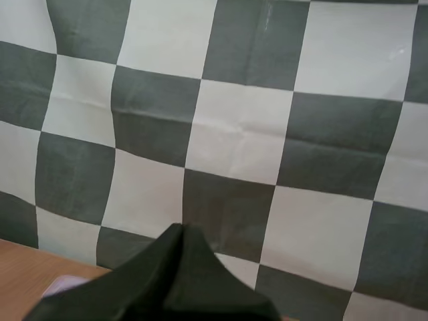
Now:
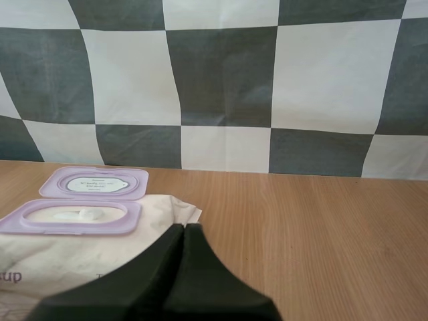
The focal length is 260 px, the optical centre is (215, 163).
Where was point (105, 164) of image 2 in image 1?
[97, 264]
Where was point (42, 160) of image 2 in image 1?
[37, 247]
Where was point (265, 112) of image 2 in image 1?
[256, 249]
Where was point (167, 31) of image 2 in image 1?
[186, 169]
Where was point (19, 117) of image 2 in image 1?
[34, 203]
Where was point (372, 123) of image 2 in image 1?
[350, 281]
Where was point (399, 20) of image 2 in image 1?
[371, 201]
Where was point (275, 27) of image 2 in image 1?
[274, 186]
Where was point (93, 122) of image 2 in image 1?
[100, 224]
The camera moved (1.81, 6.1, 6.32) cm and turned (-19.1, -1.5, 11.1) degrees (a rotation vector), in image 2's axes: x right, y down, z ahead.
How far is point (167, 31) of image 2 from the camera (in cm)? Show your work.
Same point in image 1: (186, 169)
Lens distortion: small
Without the rotation = (186, 169) rotated by (19.1, 1.5, -11.1) degrees = (185, 86)
Parallax in y = 86 - 31 = 55 px
Pixels from centre = 86 - 163 = -77 px
Depth = (focal length * move down - pixels from centre * move ahead) / parallax = (260 * 6.1 - (-77) * 6.32) / 55 = (1586 - (-486.64)) / 55 = 2072.64 / 55 = 37.7 cm
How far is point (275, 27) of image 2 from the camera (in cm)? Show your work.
Same point in image 1: (274, 186)
Lens distortion: small
Without the rotation = (274, 186) rotated by (19.1, 1.5, -11.1) degrees = (278, 85)
Parallax in y = 85 - 27 = 58 px
Pixels from centre = 85 - 163 = -78 px
Depth = (focal length * move down - pixels from centre * move ahead) / parallax = (260 * 6.1 - (-78) * 6.32) / 58 = (1586 - (-492.96)) / 58 = 2078.96 / 58 = 35.8 cm
